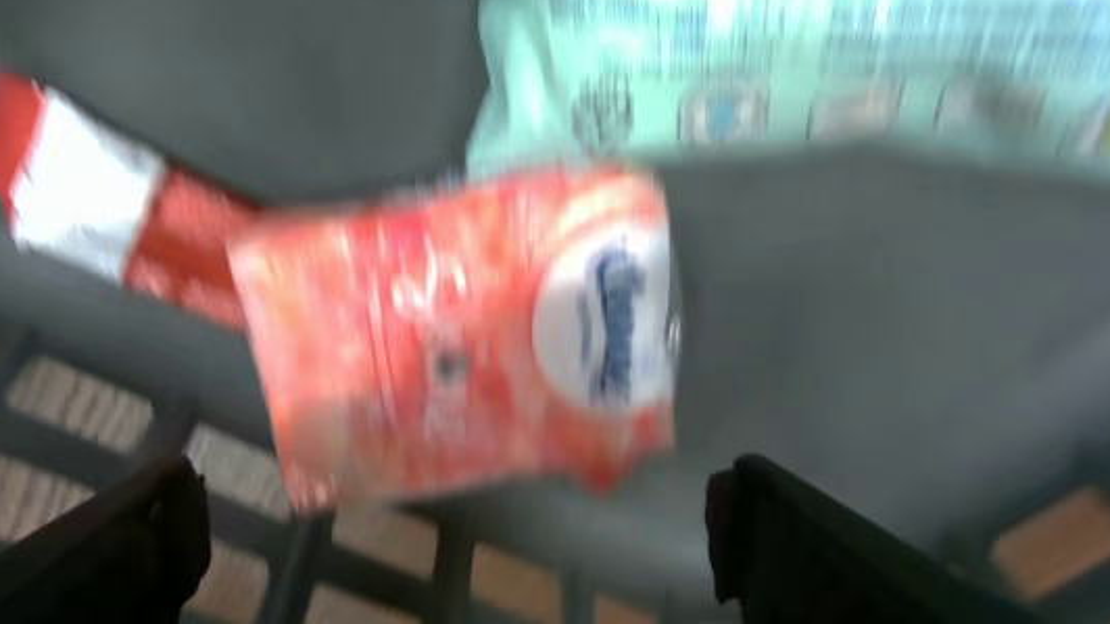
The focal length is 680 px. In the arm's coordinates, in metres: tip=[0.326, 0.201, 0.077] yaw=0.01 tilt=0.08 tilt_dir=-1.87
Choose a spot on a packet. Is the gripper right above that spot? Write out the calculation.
Packet: at (462, 314)
Where the gripper would land: (465, 373)
Error right in the picture ≈ -0.001 m
Error up in the picture ≈ 0.010 m
Picture right, in the arm's axes = (cos(yaw), sin(yaw)) = (cos(0.01), sin(0.01)) = (1.000, 0.010)
Picture up, in the arm's axes = (-sin(yaw), cos(yaw)) = (-0.010, 1.000)
Move = error right × picture right + error up × picture up = -0.001 × (1.000, 0.010) + 0.010 × (-0.010, 1.000) = (-0.001, 0.010) m
Goal = tip + move = (0.326, 0.201) + (-0.001, 0.010) = (0.325, 0.211) m
Distance to move = √((-0.001)² + 0.010²) = 0.010 m
Lined up (within 0.02 m)? 0.010 < 0.02, so yes
